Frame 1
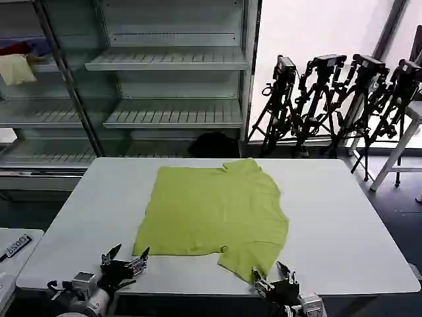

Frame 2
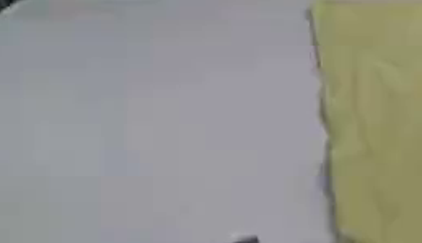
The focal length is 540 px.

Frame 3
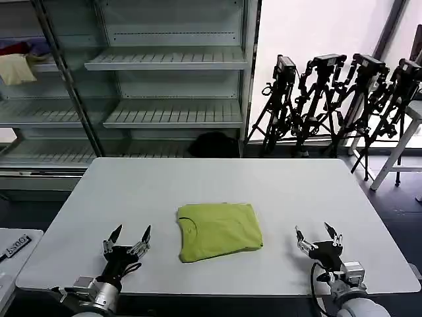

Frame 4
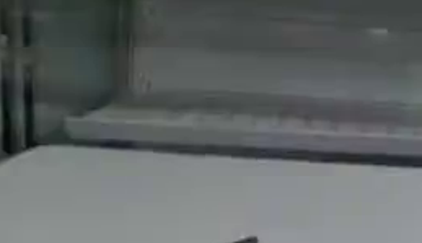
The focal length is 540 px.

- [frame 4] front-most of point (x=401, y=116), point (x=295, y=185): point (x=295, y=185)
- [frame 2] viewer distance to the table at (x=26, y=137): 38cm
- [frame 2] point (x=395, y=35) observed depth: 47cm
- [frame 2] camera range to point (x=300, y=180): 30cm
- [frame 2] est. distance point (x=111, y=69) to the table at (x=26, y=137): 11cm
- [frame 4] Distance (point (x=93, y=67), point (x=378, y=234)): 98cm
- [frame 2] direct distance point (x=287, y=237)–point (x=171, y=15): 37cm
